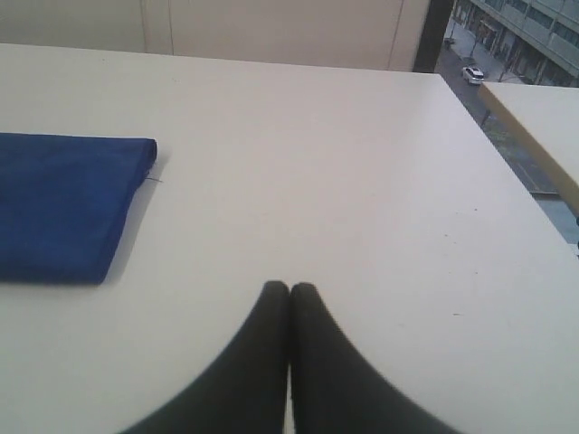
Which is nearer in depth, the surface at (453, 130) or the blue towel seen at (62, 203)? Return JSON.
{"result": "blue towel seen at (62, 203)"}

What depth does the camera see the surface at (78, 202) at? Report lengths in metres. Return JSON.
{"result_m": 0.372}

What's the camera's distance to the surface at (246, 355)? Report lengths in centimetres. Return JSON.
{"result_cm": 8.0}

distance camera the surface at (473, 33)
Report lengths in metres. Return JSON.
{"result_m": 3.212}

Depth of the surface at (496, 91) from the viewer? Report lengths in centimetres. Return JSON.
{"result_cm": 71.2}

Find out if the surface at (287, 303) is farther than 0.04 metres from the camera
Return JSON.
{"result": true}

